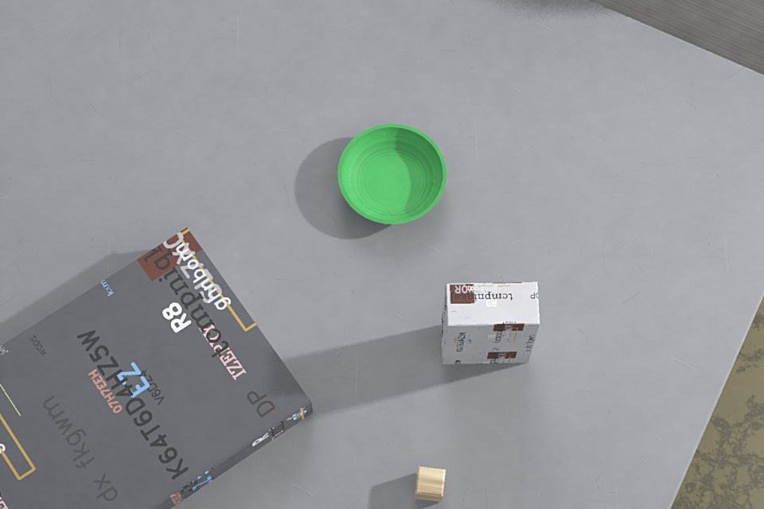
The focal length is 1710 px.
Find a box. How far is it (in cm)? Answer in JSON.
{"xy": [489, 322], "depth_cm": 121.9}
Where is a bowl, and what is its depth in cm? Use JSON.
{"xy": [391, 173], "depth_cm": 135.9}
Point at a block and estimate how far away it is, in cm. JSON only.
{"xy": [430, 483], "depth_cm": 125.5}
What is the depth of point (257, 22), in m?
1.409
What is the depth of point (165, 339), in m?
1.284
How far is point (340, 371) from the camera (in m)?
1.306
